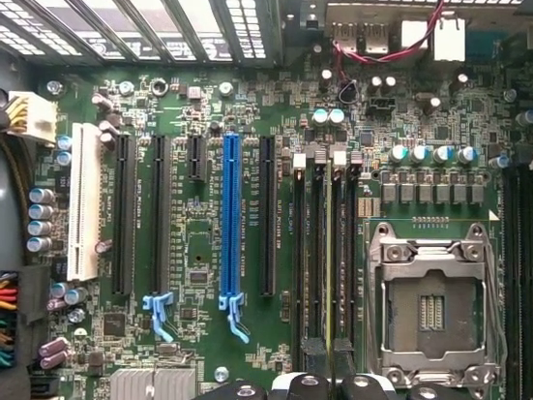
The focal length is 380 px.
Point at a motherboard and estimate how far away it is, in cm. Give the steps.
Pixel: (258, 225)
Opposite edges: (36, 253), (518, 225)
Size in pixels = √((518 − 36)² + (253 − 225)²) = 483 px
Actual size ≈ 28.0 cm
Distance from the camera = focal length × actual size ÷ size in pixels = 380 × 28.0 ÷ 483 = 22.0 cm
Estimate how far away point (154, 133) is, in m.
0.22
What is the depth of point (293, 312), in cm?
21.9
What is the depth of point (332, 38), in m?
0.22
